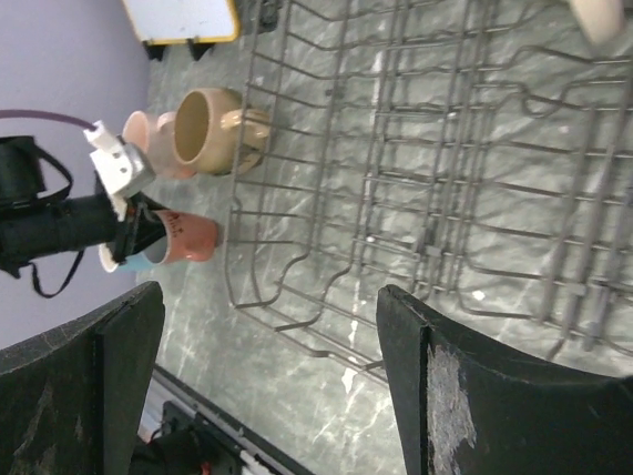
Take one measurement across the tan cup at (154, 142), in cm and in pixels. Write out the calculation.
Physical size ≈ 9.3 cm
Edges: (143, 112), (167, 177)
Size in pixels = √((167 − 143)² + (177 − 112)²) = 69 px
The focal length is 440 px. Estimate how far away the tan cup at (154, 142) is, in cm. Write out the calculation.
Depth = focal length × physical size ÷ size in pixels = 440 × 9.3 ÷ 69 = 59.3 cm
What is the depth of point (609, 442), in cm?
5.1
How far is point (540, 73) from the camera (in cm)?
30.6
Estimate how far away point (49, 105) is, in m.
0.709
